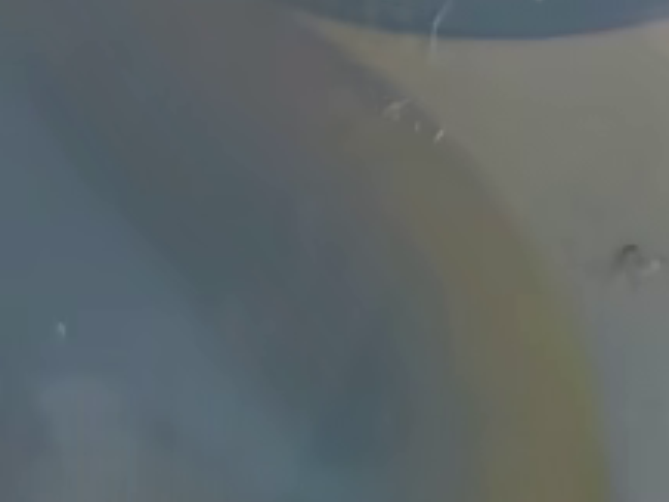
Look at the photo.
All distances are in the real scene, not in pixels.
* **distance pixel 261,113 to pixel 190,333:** 1.7 cm
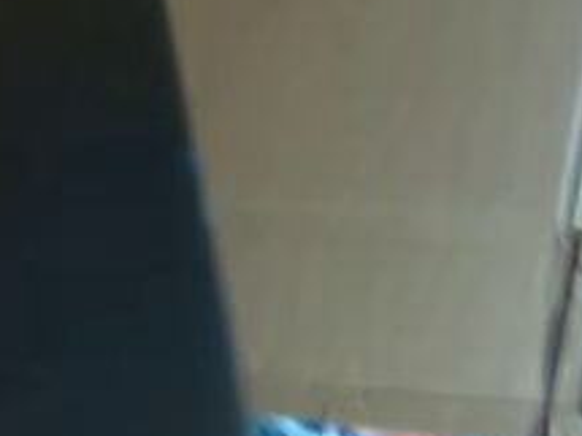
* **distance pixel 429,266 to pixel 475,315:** 6.5 cm
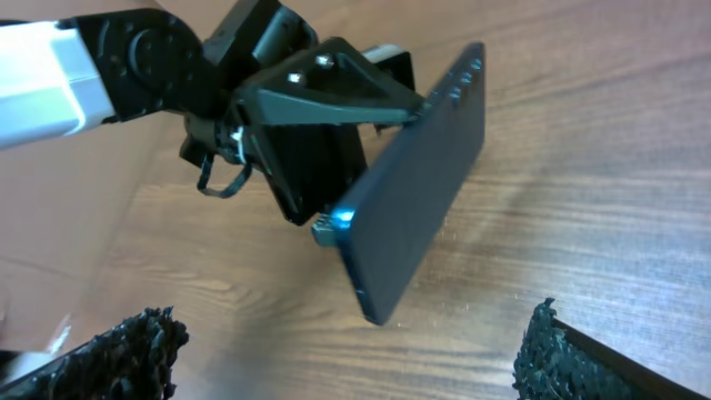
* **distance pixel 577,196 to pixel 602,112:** 8.7 cm
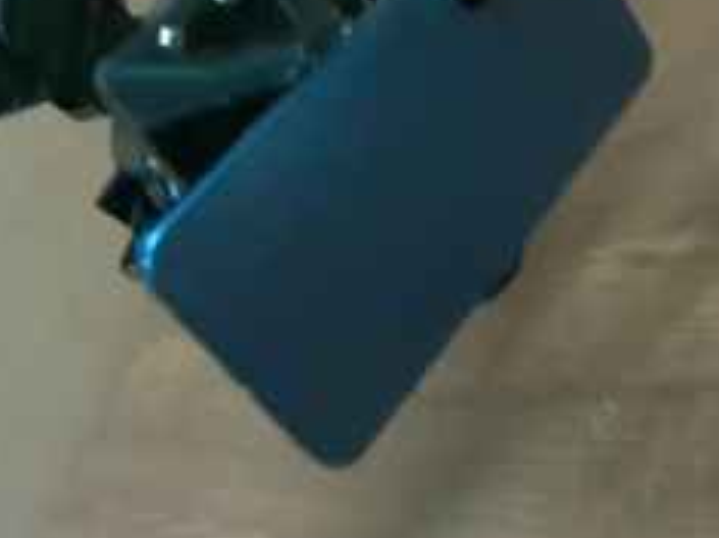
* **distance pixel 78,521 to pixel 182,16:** 72.6 cm
